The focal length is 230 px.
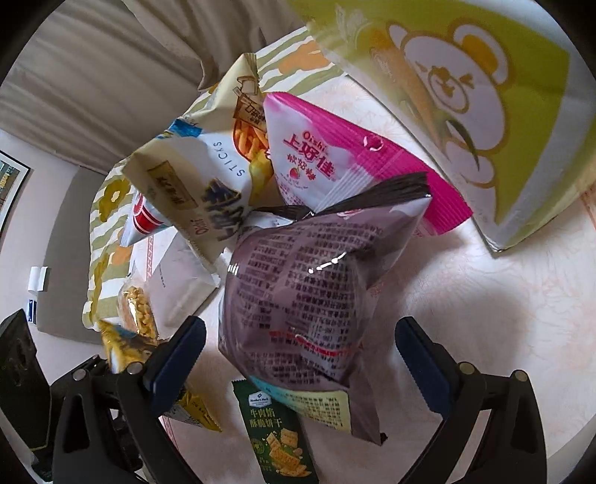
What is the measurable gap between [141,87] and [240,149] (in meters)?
1.432

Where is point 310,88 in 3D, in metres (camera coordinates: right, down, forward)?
(0.034, -0.475, 0.529)

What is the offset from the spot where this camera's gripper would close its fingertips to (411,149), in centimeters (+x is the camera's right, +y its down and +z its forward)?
(8.8, -11.9, 2.1)

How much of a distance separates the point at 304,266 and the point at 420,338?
0.059 meters

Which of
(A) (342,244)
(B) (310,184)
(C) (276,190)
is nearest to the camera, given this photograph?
(A) (342,244)

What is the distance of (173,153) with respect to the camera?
0.100 m

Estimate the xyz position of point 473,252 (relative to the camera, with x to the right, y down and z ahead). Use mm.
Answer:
(109, -1, 112)

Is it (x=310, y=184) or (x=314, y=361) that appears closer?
(x=314, y=361)

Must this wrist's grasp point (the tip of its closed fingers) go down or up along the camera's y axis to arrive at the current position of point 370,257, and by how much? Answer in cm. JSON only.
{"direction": "up", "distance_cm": 3.6}

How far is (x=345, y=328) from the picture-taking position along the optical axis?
0.078m

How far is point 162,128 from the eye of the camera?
114.4 centimetres

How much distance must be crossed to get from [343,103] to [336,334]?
229mm

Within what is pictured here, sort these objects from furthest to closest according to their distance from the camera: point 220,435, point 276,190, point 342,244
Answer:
point 220,435, point 276,190, point 342,244

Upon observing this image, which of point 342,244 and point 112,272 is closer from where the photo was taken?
point 342,244

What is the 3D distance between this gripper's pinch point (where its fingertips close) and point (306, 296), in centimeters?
5.7

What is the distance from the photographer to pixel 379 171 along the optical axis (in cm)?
8.4

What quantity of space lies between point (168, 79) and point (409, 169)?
1452mm

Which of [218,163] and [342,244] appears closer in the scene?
[342,244]

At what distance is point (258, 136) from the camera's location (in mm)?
123

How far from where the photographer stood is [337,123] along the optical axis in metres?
0.078

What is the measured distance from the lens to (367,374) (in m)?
0.125

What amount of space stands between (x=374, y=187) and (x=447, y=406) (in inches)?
3.36

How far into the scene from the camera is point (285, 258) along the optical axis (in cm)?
8.4

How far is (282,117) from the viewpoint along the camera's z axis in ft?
0.283

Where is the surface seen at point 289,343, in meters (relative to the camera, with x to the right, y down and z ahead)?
(-0.003, 0.034, 0.083)

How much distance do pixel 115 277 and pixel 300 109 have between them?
2.808 ft

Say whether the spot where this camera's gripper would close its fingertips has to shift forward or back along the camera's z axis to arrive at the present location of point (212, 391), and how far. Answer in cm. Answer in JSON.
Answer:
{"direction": "forward", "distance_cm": 4.8}
